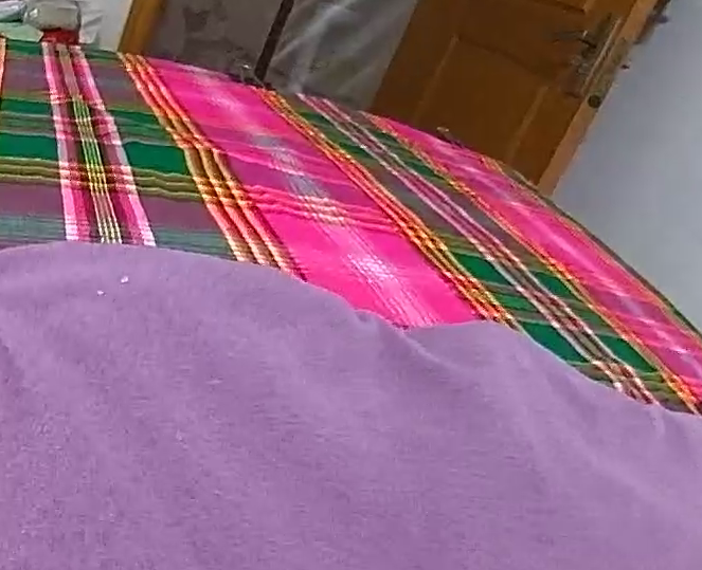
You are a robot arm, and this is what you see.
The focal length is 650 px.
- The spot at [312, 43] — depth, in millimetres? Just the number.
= 2004
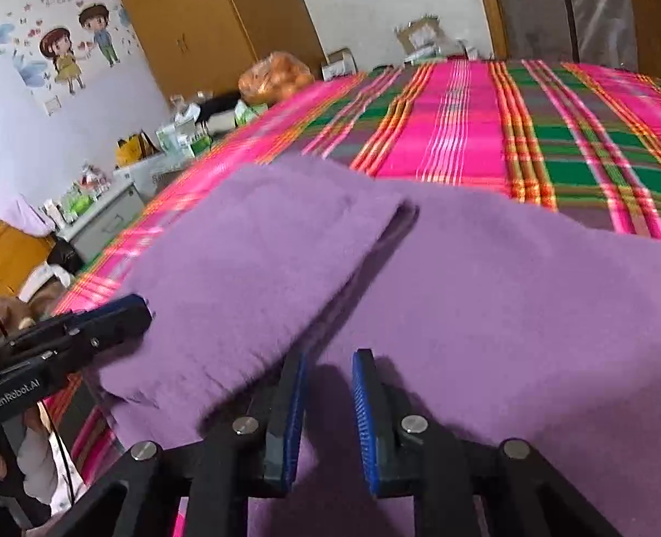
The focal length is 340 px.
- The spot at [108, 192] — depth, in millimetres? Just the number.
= 1245
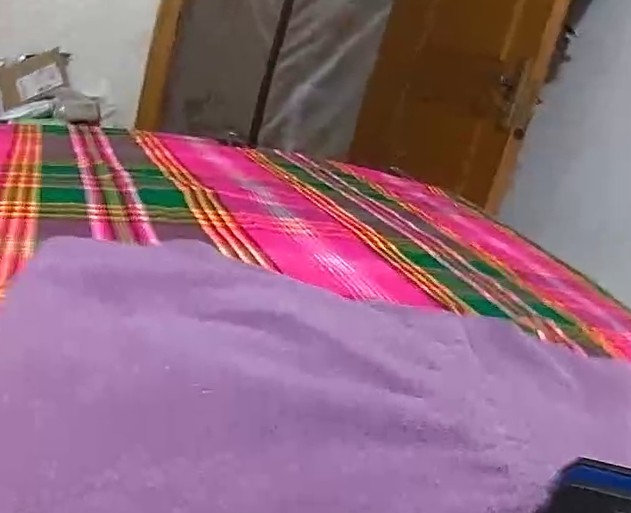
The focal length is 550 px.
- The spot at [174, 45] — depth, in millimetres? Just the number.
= 1624
